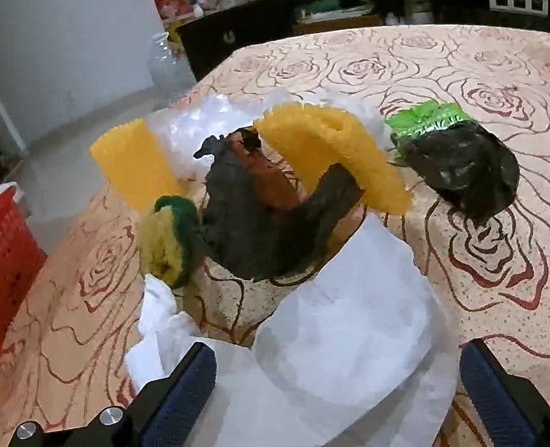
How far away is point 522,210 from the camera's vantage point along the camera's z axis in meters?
0.16

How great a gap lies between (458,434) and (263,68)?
0.50 meters

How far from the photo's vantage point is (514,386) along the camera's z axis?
0.07 meters

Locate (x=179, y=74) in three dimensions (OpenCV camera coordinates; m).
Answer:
(-0.571, -0.850, 1.789)

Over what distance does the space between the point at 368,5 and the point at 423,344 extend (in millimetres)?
1433

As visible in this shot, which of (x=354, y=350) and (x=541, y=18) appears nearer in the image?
(x=354, y=350)

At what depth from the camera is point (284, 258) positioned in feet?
0.51

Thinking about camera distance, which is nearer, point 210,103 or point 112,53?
point 210,103

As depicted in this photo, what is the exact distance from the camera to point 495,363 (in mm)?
77

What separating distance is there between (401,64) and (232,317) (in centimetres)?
34.9

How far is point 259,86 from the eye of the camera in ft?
1.34

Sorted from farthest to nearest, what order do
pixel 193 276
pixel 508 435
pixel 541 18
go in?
pixel 541 18
pixel 193 276
pixel 508 435

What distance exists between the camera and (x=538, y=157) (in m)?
0.18

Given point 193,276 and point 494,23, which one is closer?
point 193,276

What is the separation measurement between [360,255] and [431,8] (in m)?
1.45

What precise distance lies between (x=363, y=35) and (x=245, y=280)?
1.616 ft

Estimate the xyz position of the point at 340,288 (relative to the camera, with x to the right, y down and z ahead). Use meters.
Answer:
(0.026, 0.026, 0.132)

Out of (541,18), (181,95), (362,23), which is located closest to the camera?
(541,18)

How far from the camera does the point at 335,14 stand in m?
1.19

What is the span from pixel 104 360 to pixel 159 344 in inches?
2.74

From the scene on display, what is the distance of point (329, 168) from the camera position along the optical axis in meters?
0.16

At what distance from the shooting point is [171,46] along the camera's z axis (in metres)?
1.73

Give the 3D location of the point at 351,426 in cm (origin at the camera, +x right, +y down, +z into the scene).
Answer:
(2.5, 7.2, 10.4)
